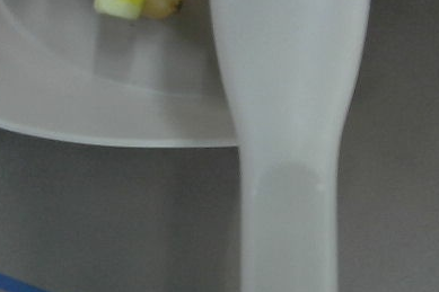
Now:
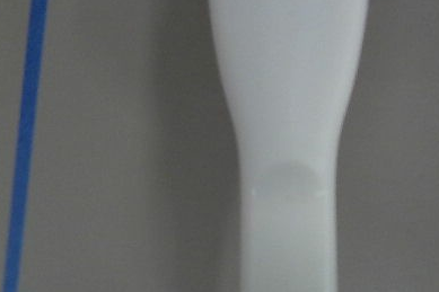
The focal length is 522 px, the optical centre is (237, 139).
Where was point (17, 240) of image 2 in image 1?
out of view
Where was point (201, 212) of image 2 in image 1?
out of view
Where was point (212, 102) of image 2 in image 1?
out of view
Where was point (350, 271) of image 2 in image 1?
out of view
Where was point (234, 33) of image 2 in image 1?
moved
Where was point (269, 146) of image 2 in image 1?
moved
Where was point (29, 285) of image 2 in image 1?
out of view
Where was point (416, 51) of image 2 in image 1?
out of view
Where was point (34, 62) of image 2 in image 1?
out of view
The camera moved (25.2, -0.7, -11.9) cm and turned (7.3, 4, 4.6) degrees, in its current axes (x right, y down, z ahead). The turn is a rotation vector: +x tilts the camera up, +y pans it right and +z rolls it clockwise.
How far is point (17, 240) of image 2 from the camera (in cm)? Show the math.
Same point in image 1: out of view, so can't triangulate
Estimated depth ≈ 31.9 cm
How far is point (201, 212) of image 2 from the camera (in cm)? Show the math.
Same point in image 1: out of view, so can't triangulate
Estimated depth ≈ 29.4 cm
